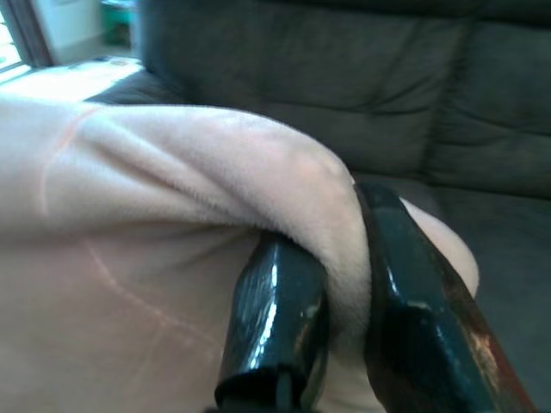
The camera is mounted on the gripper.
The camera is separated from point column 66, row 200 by 8cm.
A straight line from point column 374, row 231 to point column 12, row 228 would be 10cm long.
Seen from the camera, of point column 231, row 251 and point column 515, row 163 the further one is point column 515, row 163.
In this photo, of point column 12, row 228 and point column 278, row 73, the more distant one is point column 278, row 73.
